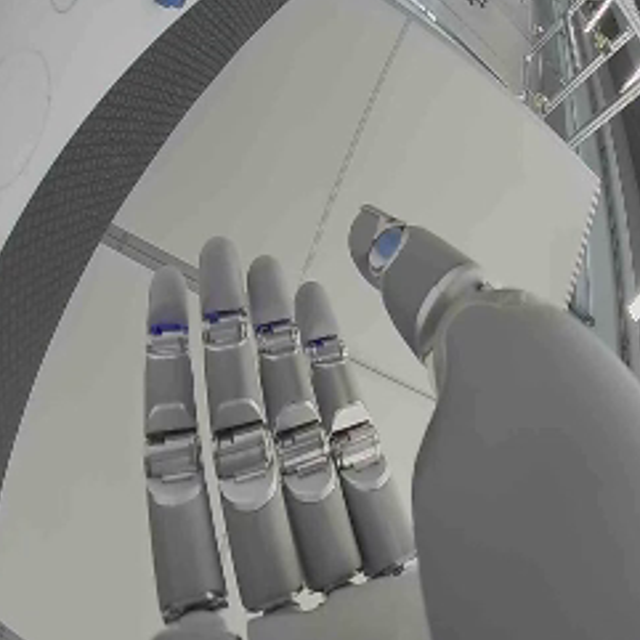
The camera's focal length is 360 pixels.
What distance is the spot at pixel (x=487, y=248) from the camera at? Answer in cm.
102.5 cm
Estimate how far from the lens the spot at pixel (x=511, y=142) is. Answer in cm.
99.1 cm
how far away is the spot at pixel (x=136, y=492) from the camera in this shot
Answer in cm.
82.8 cm
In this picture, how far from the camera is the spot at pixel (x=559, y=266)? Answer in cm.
103.4 cm
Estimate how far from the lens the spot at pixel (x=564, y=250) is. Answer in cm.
103.0 cm
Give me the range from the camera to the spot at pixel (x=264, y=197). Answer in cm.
100.1 cm
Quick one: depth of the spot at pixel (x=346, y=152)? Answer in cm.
103.3 cm
